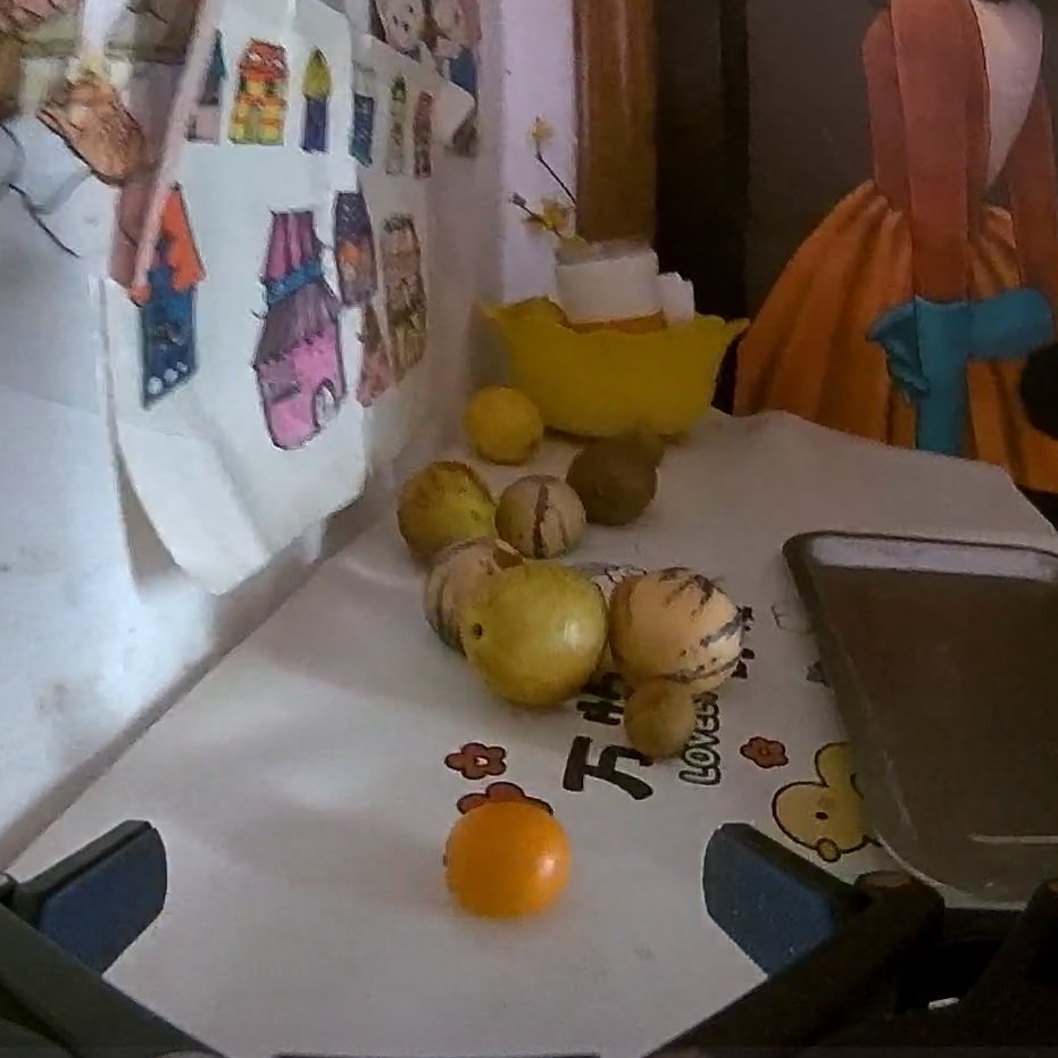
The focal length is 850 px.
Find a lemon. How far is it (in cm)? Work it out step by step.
Location: (506, 424)
Edges: (465, 426), (543, 426)
Size in pixels = 543 − 465 = 78 px
Real size ≈ 5.7 cm
Depth = focal length × real size ÷ size in pixels = 850 × 5.7 ÷ 78 = 62.1 cm
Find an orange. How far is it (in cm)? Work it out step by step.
Location: (506, 850)
Edges: (444, 859), (569, 859)
Size in pixels = 569 − 444 = 125 px
Real size ≈ 3.4 cm
Depth = focal length × real size ÷ size in pixels = 850 × 3.4 ÷ 125 = 23.1 cm
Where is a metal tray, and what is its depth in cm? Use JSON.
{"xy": [1024, 738], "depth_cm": 29.4}
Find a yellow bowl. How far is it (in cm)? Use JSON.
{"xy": [594, 383], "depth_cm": 60.8}
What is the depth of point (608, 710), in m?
0.325
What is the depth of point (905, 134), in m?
0.737
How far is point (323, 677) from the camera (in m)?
0.343
